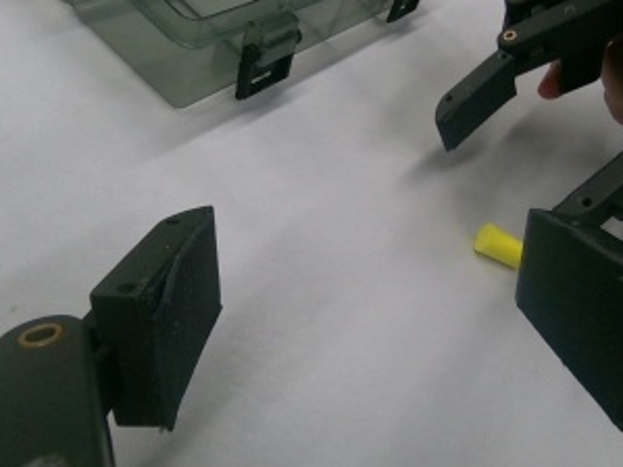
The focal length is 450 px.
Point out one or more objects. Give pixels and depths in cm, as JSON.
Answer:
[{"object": "earplug", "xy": [499, 244], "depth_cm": 18.3}]

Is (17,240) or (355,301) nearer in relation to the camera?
(17,240)

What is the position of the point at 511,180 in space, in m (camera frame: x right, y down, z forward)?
(0.100, -0.027, 0.223)

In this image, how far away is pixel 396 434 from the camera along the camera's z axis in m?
0.140

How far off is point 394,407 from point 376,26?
0.202 metres

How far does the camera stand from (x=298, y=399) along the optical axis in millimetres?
136

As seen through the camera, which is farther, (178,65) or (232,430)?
(178,65)

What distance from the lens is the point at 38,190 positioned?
14.1 cm

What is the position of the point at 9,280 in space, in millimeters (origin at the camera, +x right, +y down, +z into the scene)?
(-83, 13, 126)

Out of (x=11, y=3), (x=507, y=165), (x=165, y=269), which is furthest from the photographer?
(x=507, y=165)

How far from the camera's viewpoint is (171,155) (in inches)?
6.46

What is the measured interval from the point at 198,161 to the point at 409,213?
0.285ft

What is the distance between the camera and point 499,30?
298 mm

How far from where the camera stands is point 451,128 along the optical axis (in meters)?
0.189

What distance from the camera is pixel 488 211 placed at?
205 mm

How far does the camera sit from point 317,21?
0.202 meters

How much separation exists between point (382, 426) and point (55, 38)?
0.182m

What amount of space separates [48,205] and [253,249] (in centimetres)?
6.4
